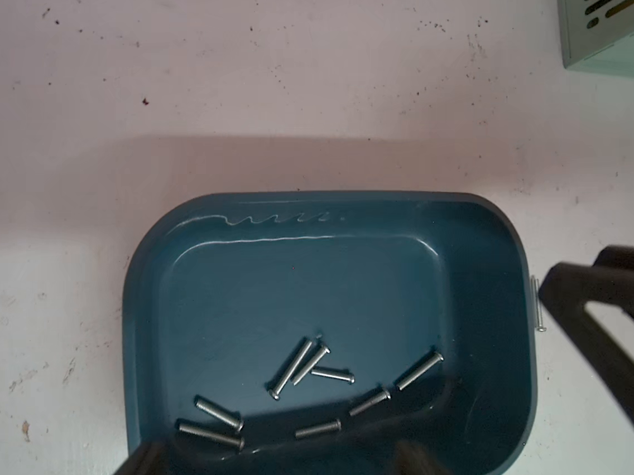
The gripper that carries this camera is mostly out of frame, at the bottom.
Operator: How far is the storage box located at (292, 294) from the end of the gripper fingers? A rough figure will do. Don't use digits.
Robot: Seventeen centimetres.
